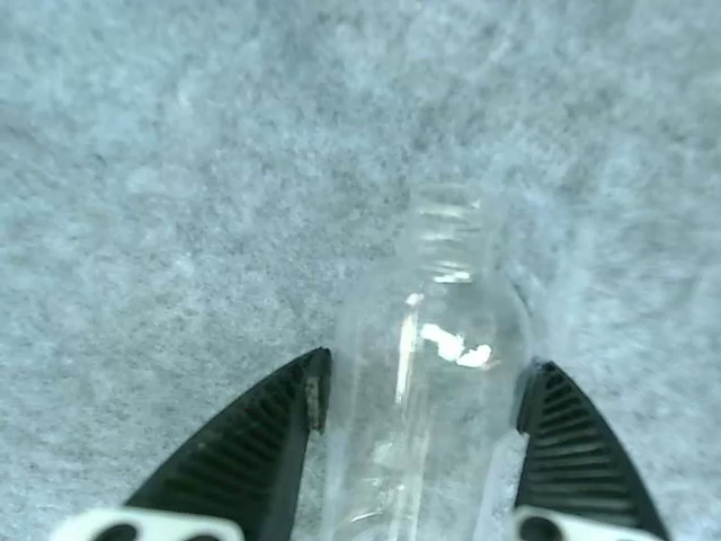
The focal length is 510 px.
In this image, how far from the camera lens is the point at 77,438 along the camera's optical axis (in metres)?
0.150

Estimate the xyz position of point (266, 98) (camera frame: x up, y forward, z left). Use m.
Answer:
(0.036, 0.106, 0.022)

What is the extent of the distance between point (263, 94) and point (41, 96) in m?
0.047

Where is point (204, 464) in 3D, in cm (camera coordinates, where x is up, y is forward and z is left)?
(-3.3, 8.8, 2.9)

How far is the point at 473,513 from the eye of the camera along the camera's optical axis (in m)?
0.142

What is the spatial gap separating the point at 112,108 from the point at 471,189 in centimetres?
7.9

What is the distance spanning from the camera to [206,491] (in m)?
0.083

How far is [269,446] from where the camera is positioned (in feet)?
0.310

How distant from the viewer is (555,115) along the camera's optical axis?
4.17 inches

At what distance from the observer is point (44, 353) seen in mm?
137

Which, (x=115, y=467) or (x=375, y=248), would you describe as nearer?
(x=375, y=248)

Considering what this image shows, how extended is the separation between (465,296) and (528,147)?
35 millimetres

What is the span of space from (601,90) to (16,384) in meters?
0.165

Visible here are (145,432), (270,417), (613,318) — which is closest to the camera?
(270,417)

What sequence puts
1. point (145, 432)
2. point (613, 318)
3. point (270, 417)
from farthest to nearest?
point (145, 432) > point (613, 318) > point (270, 417)

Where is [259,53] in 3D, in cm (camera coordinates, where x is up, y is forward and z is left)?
(4.4, 10.2, 2.3)

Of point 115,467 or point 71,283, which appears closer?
point 71,283

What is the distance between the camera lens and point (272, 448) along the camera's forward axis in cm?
9.4

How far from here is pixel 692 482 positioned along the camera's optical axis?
0.149m

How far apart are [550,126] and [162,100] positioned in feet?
0.267

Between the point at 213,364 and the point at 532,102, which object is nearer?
the point at 532,102

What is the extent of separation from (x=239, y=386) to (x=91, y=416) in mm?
46

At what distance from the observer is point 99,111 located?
0.108 meters
